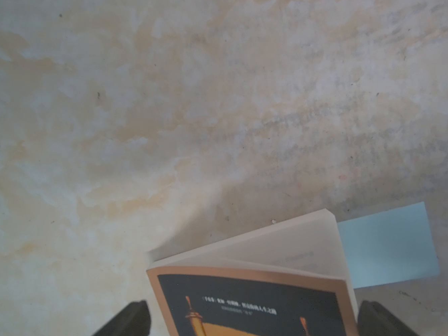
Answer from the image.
Input: If the robot finishes with the book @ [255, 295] and moves on to the pale blue-green sticky note, is its sideways motion in the image to the left or right?
Output: Right
Input: After rotating the image a quarter turn to the left, would the book sit below or above the pale blue-green sticky note?
Output: Below
